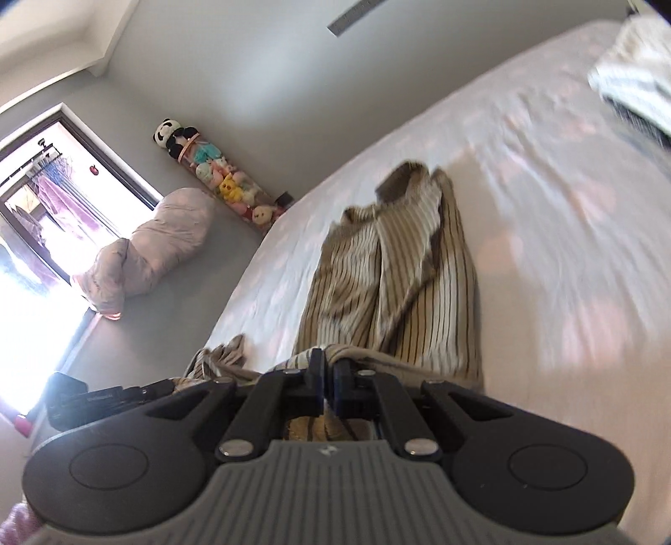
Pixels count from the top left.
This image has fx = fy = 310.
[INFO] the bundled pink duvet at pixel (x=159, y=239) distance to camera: 158.0 cm
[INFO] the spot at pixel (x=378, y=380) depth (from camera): 9.7 cm
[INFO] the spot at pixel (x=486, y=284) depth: 34.6 cm
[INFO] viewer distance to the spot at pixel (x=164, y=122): 184.0 cm
